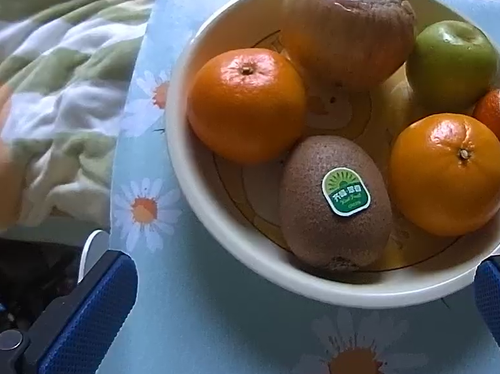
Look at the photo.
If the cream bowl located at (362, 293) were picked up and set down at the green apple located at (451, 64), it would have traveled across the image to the right.
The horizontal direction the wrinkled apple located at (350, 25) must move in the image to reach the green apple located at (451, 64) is right.
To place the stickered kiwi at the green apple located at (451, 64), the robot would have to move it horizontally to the right in the image.
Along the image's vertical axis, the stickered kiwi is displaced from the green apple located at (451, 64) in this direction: down.
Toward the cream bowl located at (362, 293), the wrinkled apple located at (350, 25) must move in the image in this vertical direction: down.
